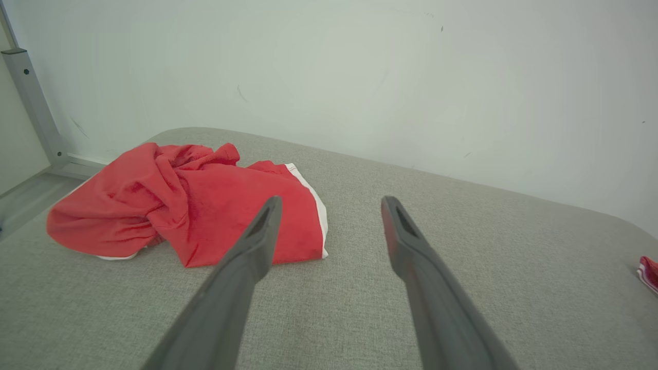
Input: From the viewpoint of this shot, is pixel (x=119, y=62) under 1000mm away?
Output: yep
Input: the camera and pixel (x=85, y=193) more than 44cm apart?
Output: nope
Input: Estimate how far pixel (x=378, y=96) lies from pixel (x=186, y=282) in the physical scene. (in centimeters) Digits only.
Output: 49.6
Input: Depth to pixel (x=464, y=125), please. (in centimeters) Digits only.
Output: 57.5
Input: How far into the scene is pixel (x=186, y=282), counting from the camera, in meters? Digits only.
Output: 0.206
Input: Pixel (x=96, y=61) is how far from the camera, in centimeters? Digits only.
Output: 55.6
